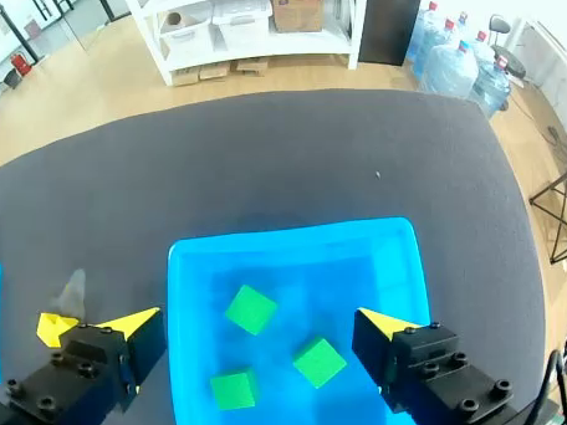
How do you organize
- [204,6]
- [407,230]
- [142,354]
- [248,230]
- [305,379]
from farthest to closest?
[204,6], [248,230], [305,379], [407,230], [142,354]

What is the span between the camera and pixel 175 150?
0.942ft

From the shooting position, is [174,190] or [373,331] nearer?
[373,331]

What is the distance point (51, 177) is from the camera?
294mm

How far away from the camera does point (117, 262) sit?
0.783 feet

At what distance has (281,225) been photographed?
24.6 cm

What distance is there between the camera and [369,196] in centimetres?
25.3

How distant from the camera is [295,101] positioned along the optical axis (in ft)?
0.997

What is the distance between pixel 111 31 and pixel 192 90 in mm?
1964

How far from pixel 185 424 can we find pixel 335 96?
362 mm

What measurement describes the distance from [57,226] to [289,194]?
313mm

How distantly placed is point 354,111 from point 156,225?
0.861ft

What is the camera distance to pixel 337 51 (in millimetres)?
1216

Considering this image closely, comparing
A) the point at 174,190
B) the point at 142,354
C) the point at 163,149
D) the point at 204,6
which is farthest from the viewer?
the point at 204,6

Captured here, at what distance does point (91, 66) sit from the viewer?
163.6 cm

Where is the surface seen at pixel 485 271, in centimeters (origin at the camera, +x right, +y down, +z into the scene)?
(22.0, 6.1, 21.7)

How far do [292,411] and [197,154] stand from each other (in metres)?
0.281

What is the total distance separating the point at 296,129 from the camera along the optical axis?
287mm

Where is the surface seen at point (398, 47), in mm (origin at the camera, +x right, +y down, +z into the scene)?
(675, -954, 1196)

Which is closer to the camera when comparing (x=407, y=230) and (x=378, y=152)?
(x=407, y=230)

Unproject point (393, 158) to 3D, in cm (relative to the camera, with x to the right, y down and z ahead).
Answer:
(12.2, -6.0, 26.9)

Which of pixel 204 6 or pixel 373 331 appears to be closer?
pixel 373 331

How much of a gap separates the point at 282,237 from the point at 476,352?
0.237 meters
